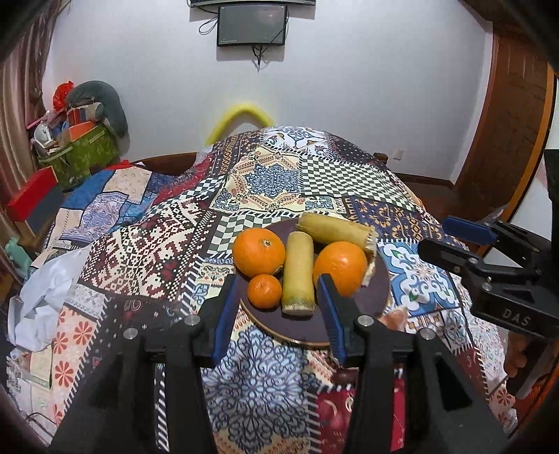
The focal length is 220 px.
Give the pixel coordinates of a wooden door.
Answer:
(507,122)

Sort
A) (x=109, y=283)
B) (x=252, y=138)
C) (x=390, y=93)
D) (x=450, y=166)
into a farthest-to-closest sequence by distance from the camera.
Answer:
(x=450, y=166) > (x=390, y=93) > (x=252, y=138) > (x=109, y=283)

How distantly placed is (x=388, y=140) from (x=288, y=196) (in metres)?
1.478

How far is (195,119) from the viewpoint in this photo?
121.6 cm

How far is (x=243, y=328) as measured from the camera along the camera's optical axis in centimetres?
20.2

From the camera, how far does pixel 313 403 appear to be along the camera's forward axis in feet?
0.482

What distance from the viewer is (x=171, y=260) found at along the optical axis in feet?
0.825

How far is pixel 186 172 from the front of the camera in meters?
0.562

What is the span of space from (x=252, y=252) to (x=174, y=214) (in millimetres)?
172

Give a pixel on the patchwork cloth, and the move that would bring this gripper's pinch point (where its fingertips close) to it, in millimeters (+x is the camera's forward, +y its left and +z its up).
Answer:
(269, 182), offset (317, 23, 126)

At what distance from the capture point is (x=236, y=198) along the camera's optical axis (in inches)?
16.07

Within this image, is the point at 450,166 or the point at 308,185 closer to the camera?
the point at 308,185

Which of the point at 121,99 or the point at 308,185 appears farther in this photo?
the point at 121,99

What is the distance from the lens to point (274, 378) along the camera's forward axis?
0.169m

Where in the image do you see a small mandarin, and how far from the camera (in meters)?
(265, 291), 0.209 meters

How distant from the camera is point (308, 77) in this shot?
1111mm

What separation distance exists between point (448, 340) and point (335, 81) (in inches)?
56.86

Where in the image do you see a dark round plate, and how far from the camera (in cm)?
[379, 297], 22.6 cm

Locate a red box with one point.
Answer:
(30,197)

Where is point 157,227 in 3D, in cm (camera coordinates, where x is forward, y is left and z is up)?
(28.6, 18.5, -0.4)

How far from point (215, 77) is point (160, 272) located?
128.7 centimetres

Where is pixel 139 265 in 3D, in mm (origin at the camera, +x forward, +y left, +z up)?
(247, 195, -55)
